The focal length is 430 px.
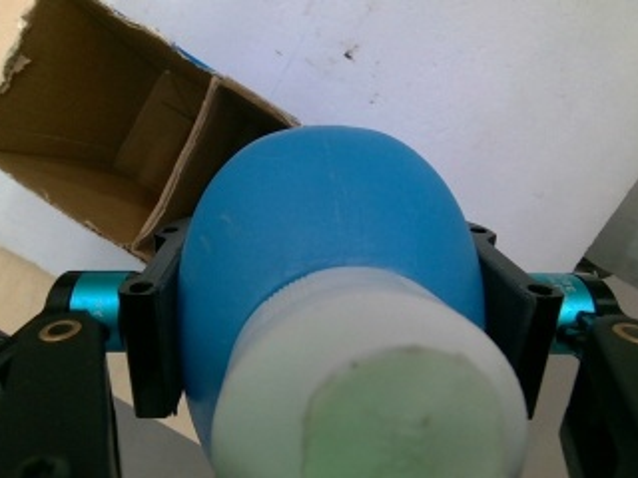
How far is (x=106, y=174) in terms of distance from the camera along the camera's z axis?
323 mm

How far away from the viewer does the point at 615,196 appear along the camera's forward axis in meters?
0.38

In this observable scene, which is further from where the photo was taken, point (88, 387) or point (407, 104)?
point (407, 104)

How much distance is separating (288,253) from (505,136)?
34.4cm

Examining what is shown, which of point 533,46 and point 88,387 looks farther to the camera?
point 533,46

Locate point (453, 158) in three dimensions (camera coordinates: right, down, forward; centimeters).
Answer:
(11.2, -6.8, 37.3)

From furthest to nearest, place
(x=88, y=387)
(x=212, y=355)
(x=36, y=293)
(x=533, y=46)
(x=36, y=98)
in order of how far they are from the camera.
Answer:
(x=36, y=293)
(x=533, y=46)
(x=36, y=98)
(x=212, y=355)
(x=88, y=387)

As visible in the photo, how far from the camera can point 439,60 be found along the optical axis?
0.36 m

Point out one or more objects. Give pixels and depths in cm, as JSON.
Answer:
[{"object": "box", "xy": [86, 150], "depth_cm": 31.5}, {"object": "blue bottle", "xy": [327, 259], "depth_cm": 7.9}]

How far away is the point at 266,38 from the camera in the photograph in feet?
1.18

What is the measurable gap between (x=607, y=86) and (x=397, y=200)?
37.0cm

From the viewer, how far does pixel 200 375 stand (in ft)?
0.28

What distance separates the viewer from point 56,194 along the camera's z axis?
0.727 feet

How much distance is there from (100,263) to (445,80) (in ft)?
1.12

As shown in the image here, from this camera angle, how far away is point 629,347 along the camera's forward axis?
73mm

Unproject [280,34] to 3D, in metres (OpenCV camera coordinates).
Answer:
(-0.033, -0.170, 0.358)

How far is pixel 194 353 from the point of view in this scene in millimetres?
85

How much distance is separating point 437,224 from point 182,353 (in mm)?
60
